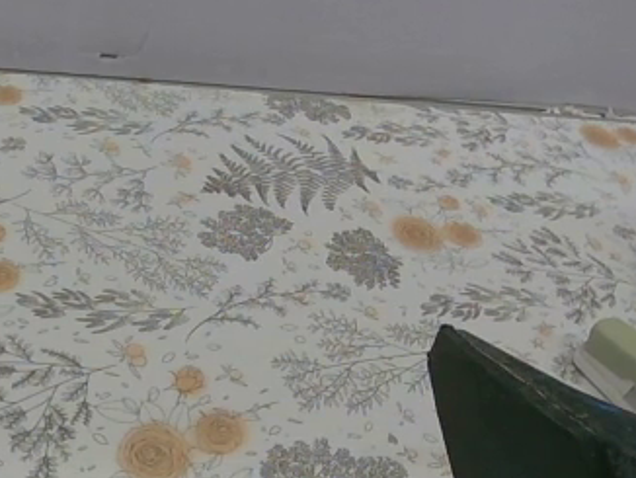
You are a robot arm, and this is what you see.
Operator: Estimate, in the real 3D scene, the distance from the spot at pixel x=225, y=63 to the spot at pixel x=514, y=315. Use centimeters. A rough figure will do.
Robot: around 34 centimeters
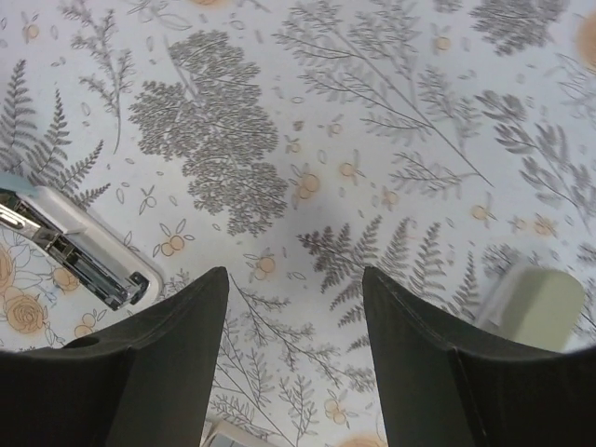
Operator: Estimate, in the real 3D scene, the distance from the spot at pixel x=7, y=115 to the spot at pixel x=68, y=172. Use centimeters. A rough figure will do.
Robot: around 5 centimeters
